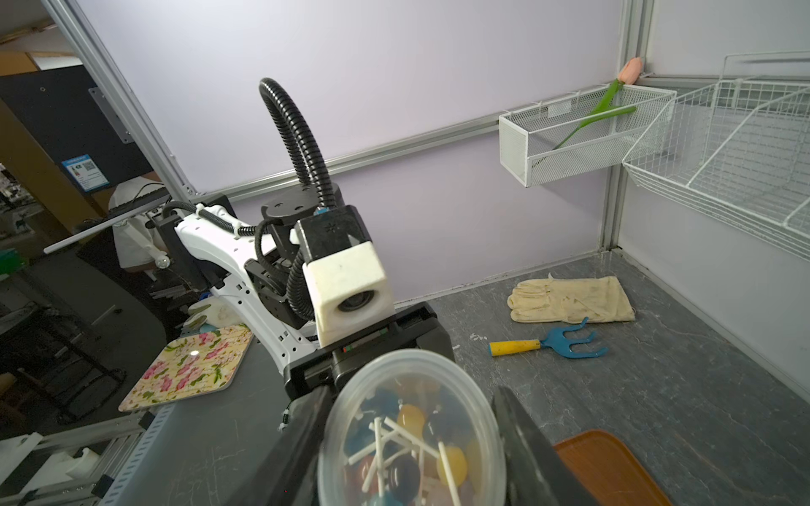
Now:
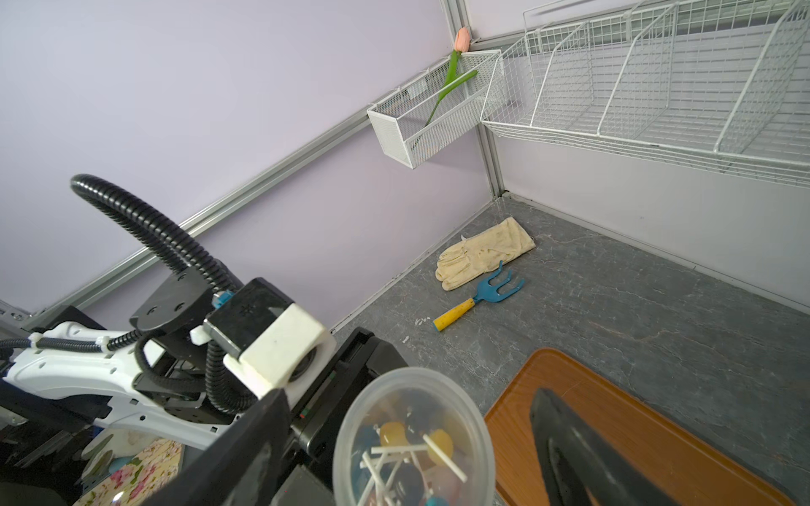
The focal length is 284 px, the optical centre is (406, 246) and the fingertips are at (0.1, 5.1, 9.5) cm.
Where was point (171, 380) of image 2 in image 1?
[274, 269]
